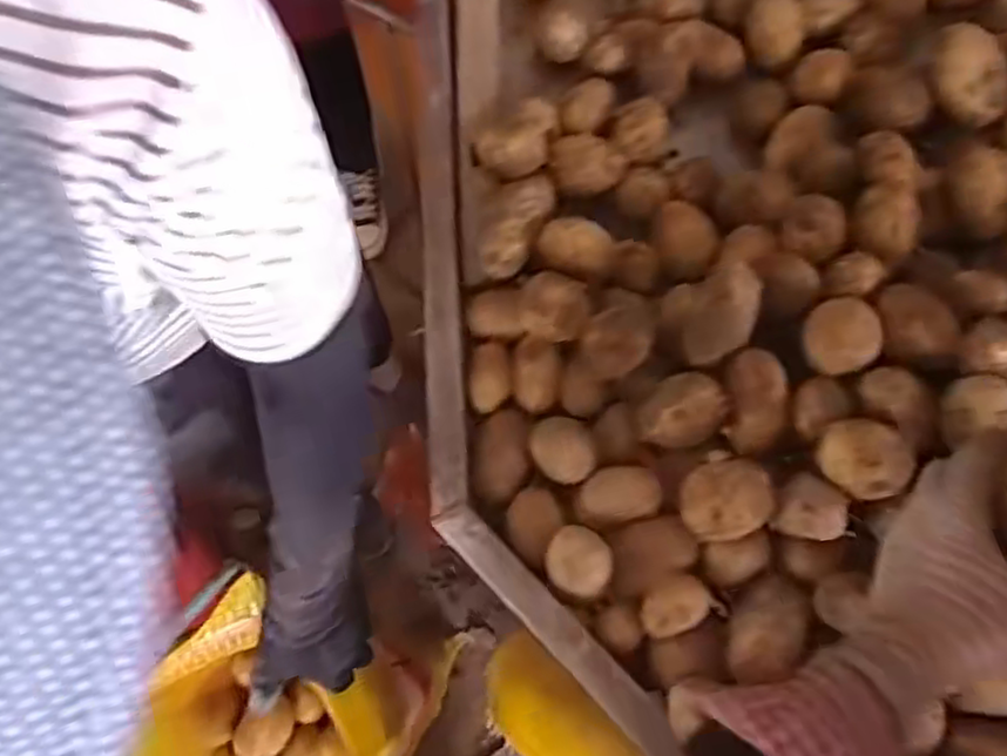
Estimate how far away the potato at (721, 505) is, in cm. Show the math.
Endpoints: (678, 501), (775, 501)
Physical size ≈ 6.4 cm
Apparent size = 775 - 678 = 97 px
Focal length ≈ 800 px
Distance = focal length · physical size / apparent size = 800 · 6.4 / 97 = 52.8 cm
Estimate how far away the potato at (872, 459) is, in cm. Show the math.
Endpoints: (814, 459), (916, 459)
Physical size ≈ 6.5 cm
Apparent size = 916 - 814 = 102 px
Distance = focal length · physical size / apparent size = 800 · 6.5 / 102 = 51.0 cm
